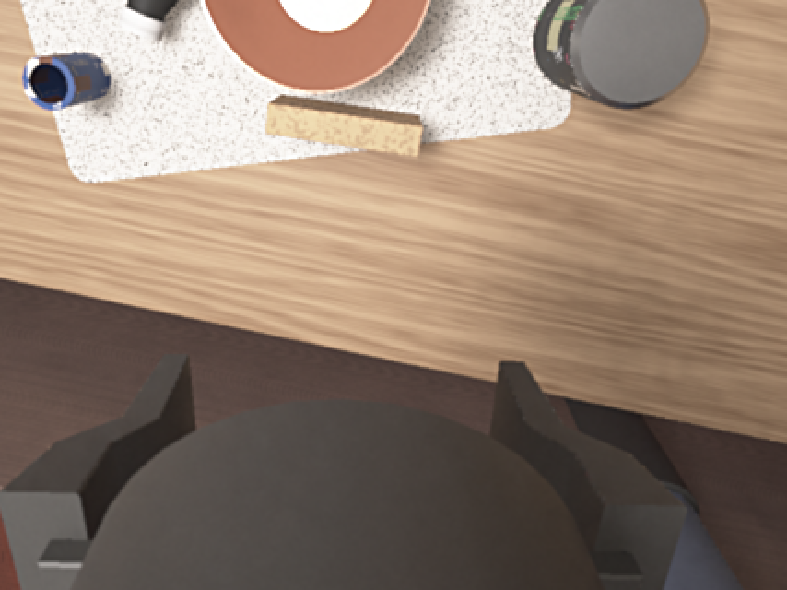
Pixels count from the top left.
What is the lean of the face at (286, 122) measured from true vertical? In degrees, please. approx. 90°
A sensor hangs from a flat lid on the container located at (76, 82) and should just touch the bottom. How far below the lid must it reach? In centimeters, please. approx. 5.4 cm
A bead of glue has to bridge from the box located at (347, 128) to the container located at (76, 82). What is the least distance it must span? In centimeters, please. approx. 13.0 cm
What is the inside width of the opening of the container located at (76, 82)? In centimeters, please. approx. 2.7 cm
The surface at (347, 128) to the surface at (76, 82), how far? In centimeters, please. approx. 18.6 cm
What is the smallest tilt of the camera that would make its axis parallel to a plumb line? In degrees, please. approx. 24°
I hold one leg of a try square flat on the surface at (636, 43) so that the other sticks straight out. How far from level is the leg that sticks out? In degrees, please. approx. 90°
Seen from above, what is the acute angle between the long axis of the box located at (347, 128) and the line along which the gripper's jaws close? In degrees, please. approx. 7°
